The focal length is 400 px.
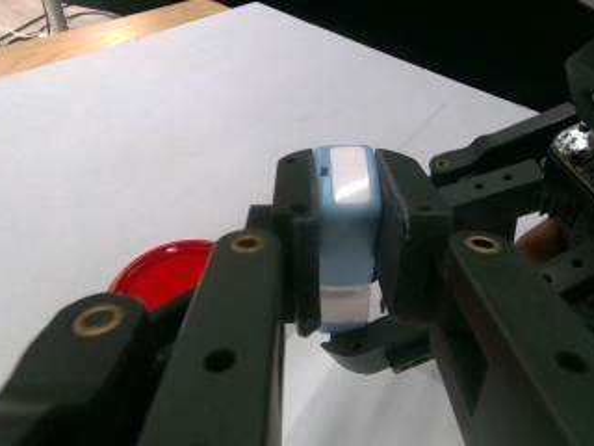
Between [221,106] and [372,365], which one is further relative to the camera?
[221,106]

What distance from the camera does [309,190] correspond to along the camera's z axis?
93 mm

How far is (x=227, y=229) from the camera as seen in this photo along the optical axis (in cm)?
25.0

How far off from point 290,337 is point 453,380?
135 mm

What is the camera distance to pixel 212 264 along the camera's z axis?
7.3 centimetres

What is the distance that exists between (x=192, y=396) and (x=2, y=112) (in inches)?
13.56

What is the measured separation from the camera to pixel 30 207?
245 mm

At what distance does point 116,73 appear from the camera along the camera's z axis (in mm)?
364

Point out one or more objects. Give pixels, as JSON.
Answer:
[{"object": "white window", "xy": [344, 218]}]

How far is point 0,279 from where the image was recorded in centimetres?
20.9

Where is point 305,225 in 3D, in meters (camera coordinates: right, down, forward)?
(0.002, 0.001, 0.083)

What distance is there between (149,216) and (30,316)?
0.266 ft

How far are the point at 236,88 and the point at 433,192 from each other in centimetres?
31.9

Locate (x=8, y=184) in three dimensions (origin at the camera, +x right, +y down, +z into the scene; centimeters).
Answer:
(-17.8, -2.3, 25.6)

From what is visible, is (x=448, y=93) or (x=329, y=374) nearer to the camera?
(x=329, y=374)

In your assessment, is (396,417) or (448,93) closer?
(396,417)

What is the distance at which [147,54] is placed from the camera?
0.396m

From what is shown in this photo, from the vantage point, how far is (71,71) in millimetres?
358
